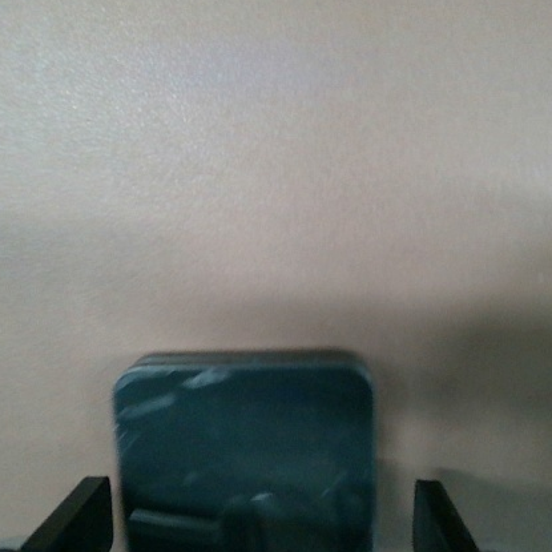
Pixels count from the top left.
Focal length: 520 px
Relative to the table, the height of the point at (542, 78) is 0.0 centimetres.
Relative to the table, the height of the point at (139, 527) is 1.6 centimetres.
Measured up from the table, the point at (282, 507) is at 1.5 centimetres.
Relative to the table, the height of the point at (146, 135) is 0.0 centimetres.
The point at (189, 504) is 1.6 centimetres above the table.
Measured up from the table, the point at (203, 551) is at 1.6 centimetres.
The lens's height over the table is 14.9 centimetres.
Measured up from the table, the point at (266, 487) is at 1.5 centimetres.
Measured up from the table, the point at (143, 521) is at 1.6 centimetres.
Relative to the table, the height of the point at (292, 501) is 1.5 centimetres.
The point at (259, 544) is 1.6 centimetres above the table.
